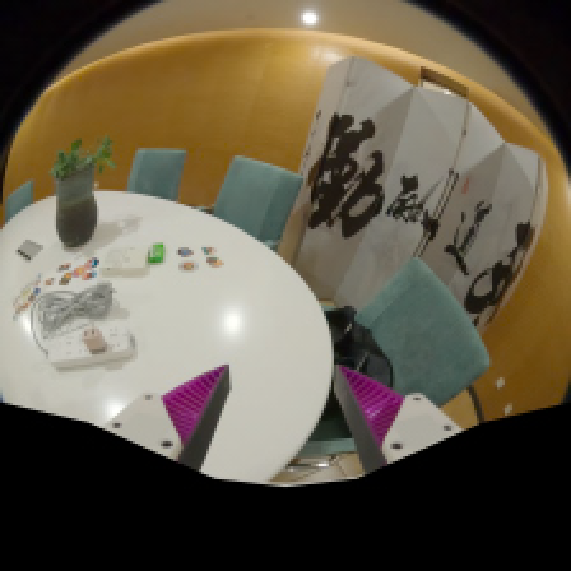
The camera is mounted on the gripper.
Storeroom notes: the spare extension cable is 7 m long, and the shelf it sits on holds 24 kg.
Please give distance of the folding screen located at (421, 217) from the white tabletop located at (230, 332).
110.3 centimetres.
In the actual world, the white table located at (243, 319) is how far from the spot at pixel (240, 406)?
21.1 centimetres.
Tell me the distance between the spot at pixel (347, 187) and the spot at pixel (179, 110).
224.9 centimetres.
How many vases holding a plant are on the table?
One
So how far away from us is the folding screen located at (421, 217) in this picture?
99.7 centimetres.
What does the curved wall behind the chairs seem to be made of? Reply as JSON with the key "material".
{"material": "wood"}
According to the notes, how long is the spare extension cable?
7 m
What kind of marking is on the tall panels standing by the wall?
Large black brush calligraphy
